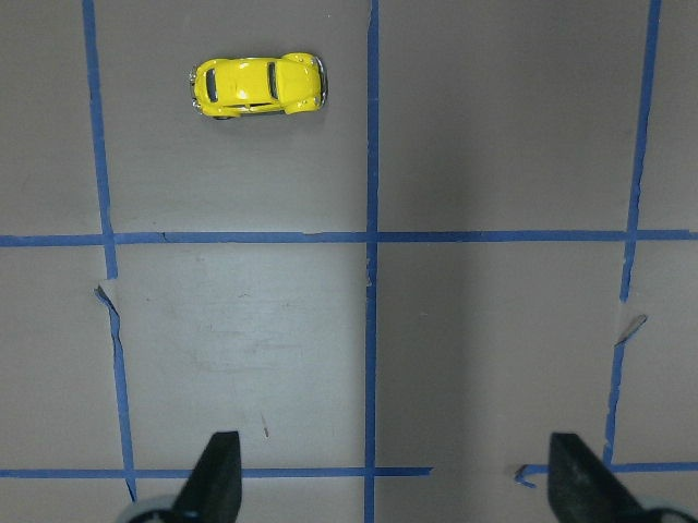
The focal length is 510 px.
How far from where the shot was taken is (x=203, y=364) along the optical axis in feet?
1.610

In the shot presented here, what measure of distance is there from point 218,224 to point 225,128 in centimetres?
8.7

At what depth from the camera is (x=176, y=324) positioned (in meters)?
0.482

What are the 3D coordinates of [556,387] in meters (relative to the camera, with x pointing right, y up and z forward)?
(0.203, -0.123, 0.500)

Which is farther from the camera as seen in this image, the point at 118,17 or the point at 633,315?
the point at 633,315

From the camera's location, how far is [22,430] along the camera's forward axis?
1.643ft

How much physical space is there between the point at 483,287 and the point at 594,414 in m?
0.177

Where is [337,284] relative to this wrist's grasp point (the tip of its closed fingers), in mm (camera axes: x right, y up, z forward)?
(-26, 37, 317)

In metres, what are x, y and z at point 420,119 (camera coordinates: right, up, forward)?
(0.061, 0.128, 0.450)

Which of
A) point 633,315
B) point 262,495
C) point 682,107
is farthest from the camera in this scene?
point 262,495

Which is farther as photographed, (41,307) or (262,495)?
(262,495)

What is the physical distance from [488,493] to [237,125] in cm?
44.0

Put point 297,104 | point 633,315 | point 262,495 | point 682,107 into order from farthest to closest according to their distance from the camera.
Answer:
1. point 262,495
2. point 633,315
3. point 682,107
4. point 297,104

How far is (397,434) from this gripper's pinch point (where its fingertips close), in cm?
36.7

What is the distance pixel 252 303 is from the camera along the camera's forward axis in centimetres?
48.0

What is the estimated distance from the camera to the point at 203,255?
1.543ft

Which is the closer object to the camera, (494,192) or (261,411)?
(494,192)

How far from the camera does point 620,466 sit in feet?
1.700

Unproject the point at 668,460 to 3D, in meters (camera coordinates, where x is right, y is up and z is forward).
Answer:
(0.325, -0.203, 0.518)

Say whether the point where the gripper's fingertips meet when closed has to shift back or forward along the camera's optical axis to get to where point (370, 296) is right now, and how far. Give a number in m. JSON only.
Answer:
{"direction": "forward", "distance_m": 0.320}

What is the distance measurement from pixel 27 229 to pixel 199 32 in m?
0.238

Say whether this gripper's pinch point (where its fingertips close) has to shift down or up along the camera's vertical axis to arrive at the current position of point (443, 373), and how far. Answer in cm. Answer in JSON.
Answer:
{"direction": "down", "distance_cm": 5.0}

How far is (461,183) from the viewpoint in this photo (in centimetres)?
46.1

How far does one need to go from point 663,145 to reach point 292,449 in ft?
1.490

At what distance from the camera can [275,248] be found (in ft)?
1.542

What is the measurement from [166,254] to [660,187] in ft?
1.508

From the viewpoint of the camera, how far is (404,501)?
1.714 feet
